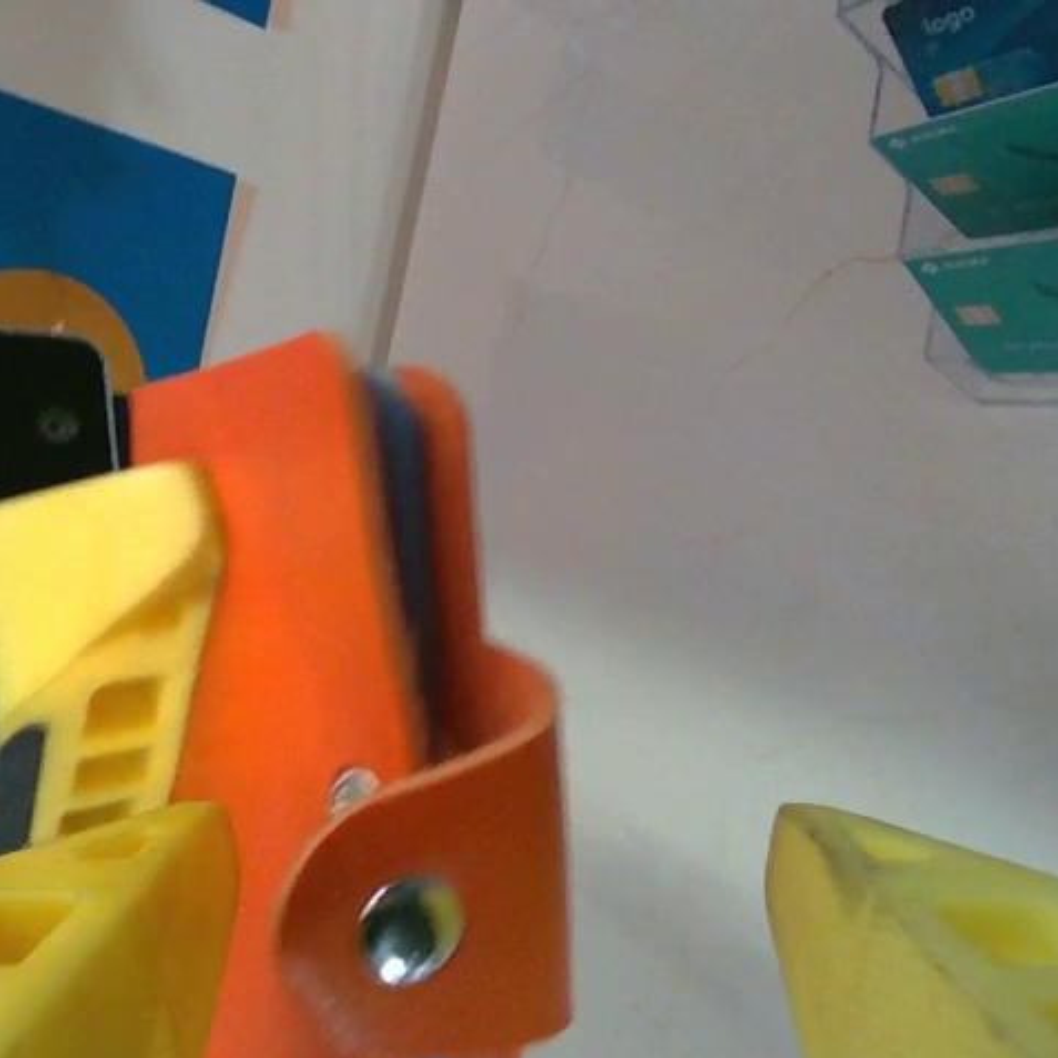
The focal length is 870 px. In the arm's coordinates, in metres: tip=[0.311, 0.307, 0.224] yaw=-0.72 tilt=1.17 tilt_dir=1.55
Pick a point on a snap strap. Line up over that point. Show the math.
Snap strap: pixel (495, 777)
Spot straight below the gripper: (502, 844)
Offset right in the image ≈ 0.013 m
Offset up in the image ≈ 0.006 m
Image right, in the arm's axes = (cos(yaw), sin(yaw)) = (cos(-0.72), sin(-0.72)) = (0.752, -0.659)
Image up, in the arm's axes = (-sin(yaw), cos(yaw)) = (0.659, 0.752)
Move = offset right * image right + offset up * image up = 0.013 * (0.752, -0.659) + 0.006 * (0.659, 0.752) = (0.014, -0.004) m
New position = tip + move = (0.311, 0.307) + (0.014, -0.004) = (0.325, 0.303) m
Length of the move = sqrt(0.014^2 + (-0.004)^2) = 0.015 m
Lined up before moving (within 0.02 m)? 0.015 < 0.02, so yes
